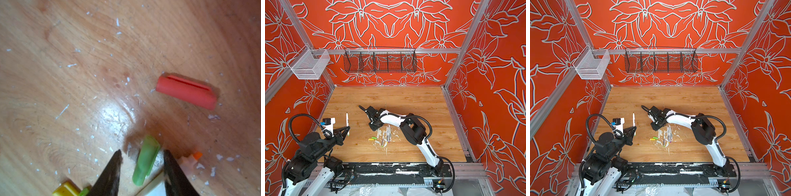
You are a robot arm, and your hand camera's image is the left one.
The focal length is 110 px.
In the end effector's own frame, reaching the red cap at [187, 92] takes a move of 1.3 inches to the right, 2.0 inches up and 0.4 inches forward.
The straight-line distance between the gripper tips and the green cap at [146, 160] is 0.2 inches.
